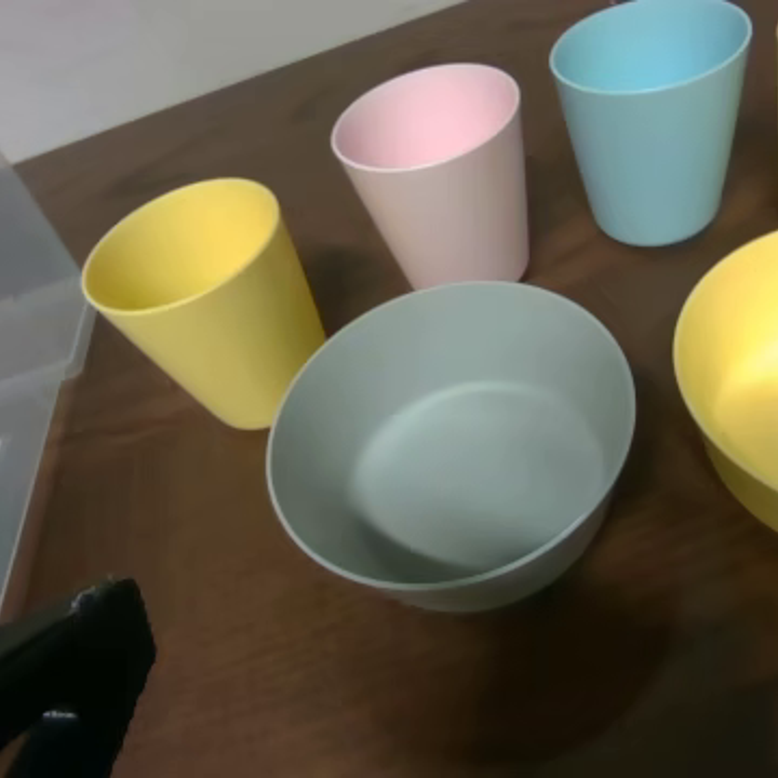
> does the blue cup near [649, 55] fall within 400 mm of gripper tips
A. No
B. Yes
B.
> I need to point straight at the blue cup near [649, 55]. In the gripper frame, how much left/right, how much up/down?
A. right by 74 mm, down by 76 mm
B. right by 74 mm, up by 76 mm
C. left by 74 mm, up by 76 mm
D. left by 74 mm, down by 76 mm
B.
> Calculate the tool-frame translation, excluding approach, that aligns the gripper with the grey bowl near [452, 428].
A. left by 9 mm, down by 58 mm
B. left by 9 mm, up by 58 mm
A.
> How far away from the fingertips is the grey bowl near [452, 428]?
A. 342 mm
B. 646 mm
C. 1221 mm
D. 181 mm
D.
